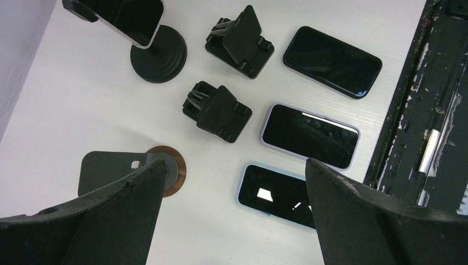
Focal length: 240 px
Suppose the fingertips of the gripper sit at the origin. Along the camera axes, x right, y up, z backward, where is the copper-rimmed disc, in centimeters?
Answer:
-13.2, -1.1, -29.0
